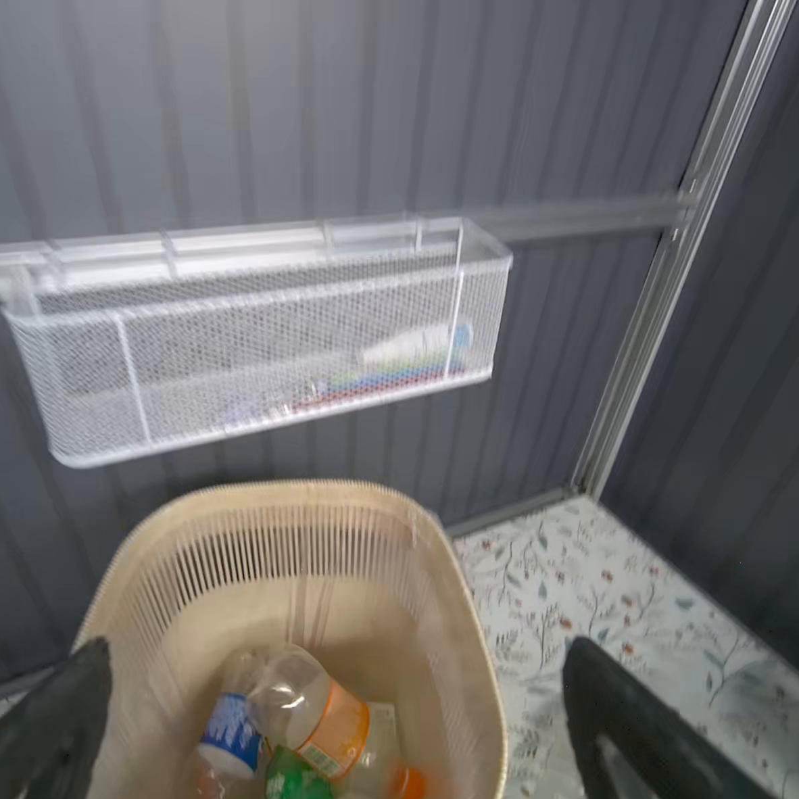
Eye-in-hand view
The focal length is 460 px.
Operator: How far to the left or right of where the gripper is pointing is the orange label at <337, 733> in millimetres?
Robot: right 5 millimeters
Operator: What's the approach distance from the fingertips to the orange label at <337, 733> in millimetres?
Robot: 166 millimeters
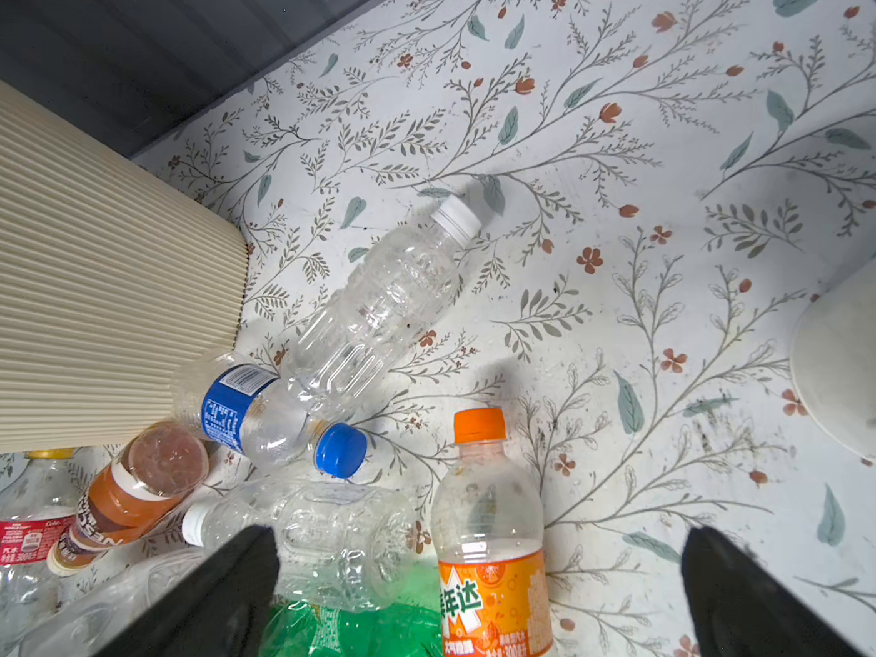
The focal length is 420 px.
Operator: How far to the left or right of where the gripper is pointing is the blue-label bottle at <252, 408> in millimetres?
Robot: left 148 millimeters
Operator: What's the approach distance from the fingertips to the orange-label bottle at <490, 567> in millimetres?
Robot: 69 millimeters
